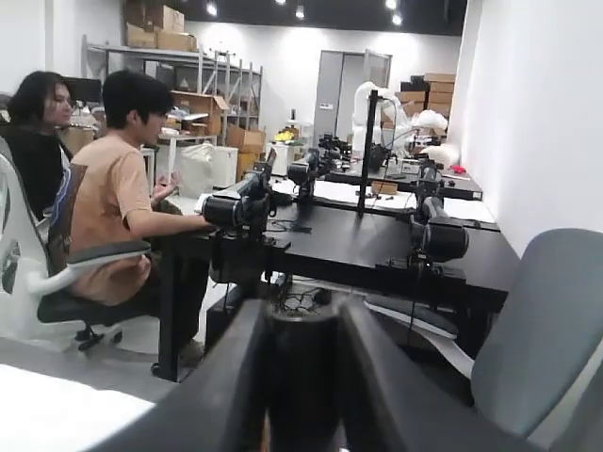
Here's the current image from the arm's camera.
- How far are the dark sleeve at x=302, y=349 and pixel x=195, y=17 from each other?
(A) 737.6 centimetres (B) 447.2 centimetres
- (A)
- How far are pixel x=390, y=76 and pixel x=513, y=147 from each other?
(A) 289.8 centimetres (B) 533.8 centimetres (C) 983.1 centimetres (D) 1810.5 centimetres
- (B)
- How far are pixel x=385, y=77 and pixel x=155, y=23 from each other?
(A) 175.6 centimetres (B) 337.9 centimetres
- (B)
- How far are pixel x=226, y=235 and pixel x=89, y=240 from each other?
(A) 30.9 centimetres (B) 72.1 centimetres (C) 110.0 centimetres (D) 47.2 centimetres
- (D)
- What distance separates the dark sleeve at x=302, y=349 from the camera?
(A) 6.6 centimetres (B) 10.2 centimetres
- (B)
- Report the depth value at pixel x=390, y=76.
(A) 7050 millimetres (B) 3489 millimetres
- (A)
